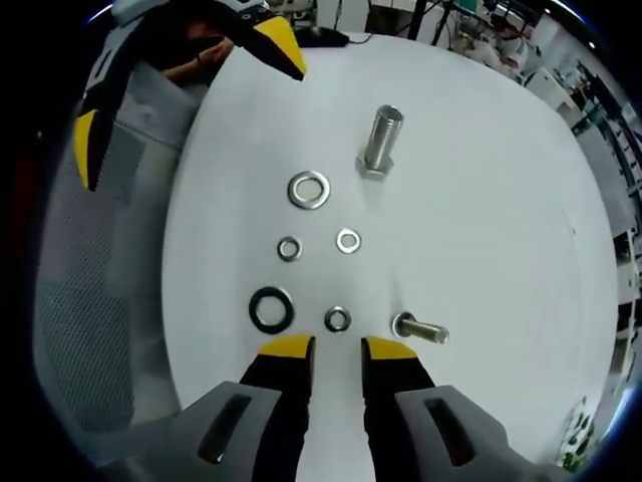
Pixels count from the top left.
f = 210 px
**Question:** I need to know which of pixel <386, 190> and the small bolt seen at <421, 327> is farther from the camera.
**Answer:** Pixel <386, 190>.

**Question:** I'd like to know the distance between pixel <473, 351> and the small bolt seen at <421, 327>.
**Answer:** 91 millimeters.

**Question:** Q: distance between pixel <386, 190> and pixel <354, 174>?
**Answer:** 31 millimeters.

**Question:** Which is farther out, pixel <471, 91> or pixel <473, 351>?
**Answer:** Pixel <471, 91>.

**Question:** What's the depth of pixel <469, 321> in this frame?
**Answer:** 146 millimeters.

